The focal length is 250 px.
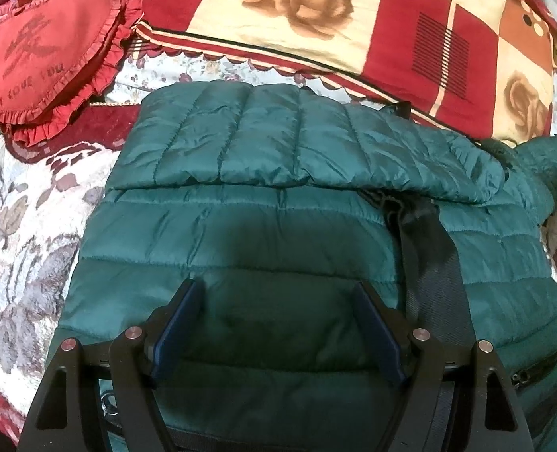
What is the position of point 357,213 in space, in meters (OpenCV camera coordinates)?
(0.051, -0.008, 0.155)

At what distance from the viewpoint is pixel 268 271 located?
0.121 m

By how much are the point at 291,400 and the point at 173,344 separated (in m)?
0.053

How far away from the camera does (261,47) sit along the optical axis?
284 millimetres

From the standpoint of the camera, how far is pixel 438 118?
314 millimetres

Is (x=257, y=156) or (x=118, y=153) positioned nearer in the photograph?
(x=257, y=156)

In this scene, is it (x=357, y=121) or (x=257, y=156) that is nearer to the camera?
(x=257, y=156)

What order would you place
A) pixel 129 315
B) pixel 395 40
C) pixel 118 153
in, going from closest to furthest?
pixel 129 315 → pixel 118 153 → pixel 395 40

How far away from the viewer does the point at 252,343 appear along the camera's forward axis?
0.324 feet

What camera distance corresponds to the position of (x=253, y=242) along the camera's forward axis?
0.132 meters

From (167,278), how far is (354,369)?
10.0cm

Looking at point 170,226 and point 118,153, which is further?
point 118,153

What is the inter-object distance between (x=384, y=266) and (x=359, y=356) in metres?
0.053

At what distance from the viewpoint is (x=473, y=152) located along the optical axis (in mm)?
209

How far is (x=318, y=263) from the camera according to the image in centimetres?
12.6

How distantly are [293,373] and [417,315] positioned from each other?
7.0 centimetres

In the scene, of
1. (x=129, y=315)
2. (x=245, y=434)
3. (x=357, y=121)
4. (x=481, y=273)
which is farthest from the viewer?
(x=357, y=121)

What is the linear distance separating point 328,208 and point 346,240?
2.6 centimetres

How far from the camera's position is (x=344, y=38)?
0.898 ft

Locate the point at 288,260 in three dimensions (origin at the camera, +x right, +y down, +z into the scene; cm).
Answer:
(0.5, 1.8, 12.6)

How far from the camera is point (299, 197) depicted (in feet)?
0.522

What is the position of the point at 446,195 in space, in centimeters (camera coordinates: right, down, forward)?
(14.1, -2.5, 17.1)

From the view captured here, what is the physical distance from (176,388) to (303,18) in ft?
1.401
